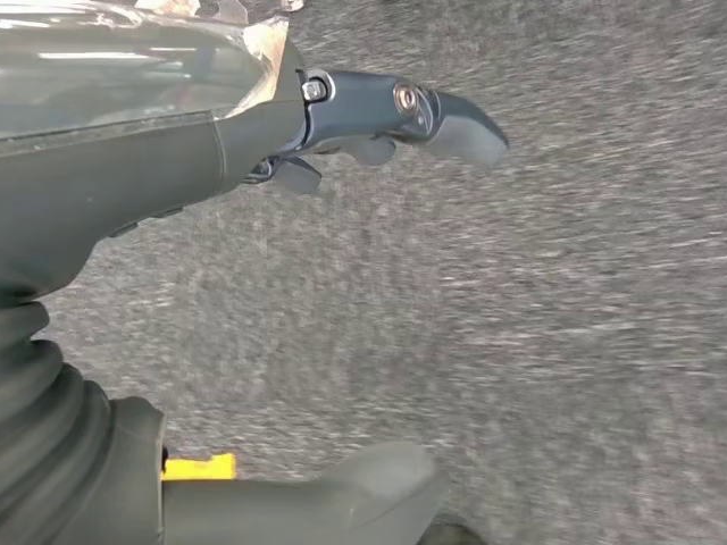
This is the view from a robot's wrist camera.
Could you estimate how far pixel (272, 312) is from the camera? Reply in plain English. Estimated at 78.4 cm.
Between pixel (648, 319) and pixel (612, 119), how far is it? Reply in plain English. About 28.0 cm apart.
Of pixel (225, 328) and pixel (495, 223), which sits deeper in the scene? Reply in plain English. Pixel (225, 328) is farther.
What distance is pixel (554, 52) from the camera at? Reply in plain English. I'd say 71.0 cm.
